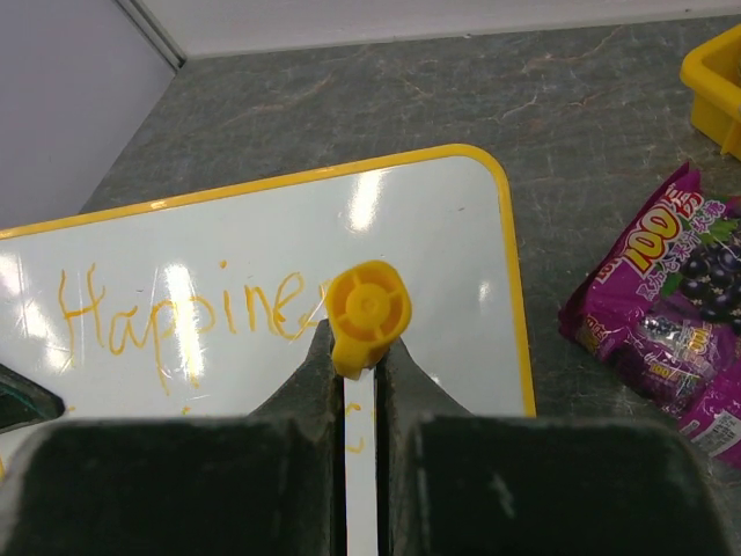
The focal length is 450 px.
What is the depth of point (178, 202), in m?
0.26
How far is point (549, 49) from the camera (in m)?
0.48
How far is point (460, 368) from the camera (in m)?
0.23
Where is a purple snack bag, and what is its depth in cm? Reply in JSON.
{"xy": [657, 312], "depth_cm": 25.9}
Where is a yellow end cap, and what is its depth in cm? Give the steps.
Location: (368, 304)
Edge pixels: (330, 323), (410, 314)
Apparent size = √((410 - 330)² + (323 - 314)²) = 81 px
Physical size ≈ 1.2 cm
Depth = focal length × physical size / apparent size = 450 × 1.2 / 81 = 6.7 cm
